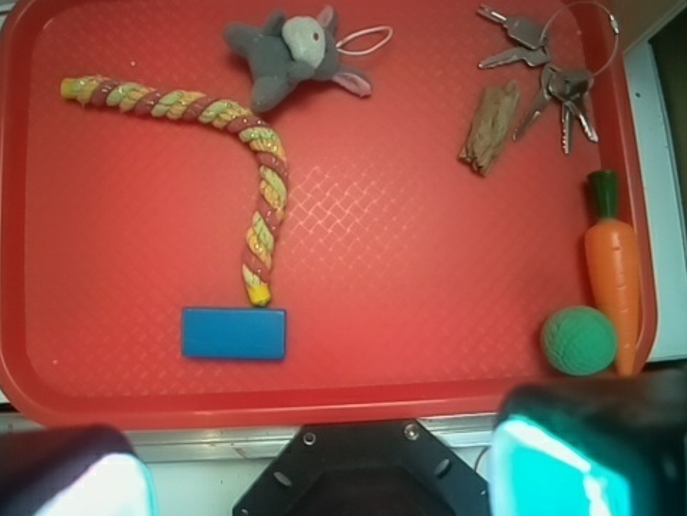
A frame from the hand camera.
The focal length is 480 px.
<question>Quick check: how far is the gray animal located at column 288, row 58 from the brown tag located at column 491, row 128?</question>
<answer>about 0.132m</answer>
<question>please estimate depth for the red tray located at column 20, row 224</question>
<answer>about 0.291m</answer>
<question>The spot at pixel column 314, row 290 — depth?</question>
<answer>about 0.291m</answer>
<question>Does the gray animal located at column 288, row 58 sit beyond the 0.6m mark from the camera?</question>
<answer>no</answer>
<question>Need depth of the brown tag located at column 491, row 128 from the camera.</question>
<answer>about 0.298m</answer>
